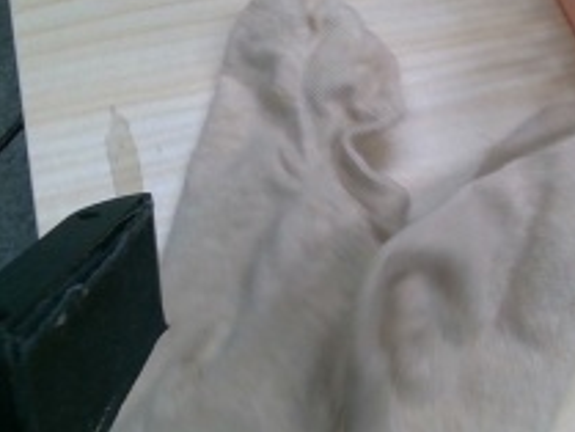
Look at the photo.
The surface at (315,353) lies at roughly 19.0 centimetres from the camera.
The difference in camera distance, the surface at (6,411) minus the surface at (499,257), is -13.0 centimetres.
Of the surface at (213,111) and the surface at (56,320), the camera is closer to the surface at (56,320).
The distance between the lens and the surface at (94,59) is 22.5 centimetres.
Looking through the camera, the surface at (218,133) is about 21.4 centimetres away.
